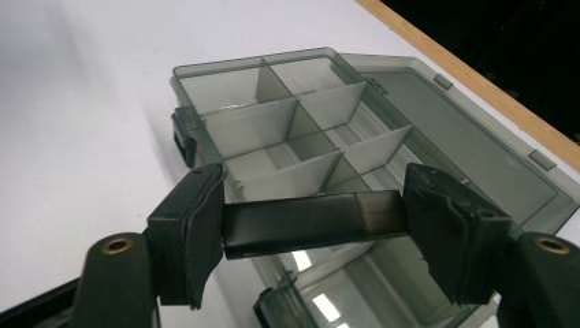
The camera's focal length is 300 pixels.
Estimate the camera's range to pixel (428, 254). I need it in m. 0.08
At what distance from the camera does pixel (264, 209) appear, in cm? 9
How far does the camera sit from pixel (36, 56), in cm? 23
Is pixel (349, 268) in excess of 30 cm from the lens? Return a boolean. false
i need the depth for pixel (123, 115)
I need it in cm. 21
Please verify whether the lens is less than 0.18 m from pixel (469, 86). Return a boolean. false
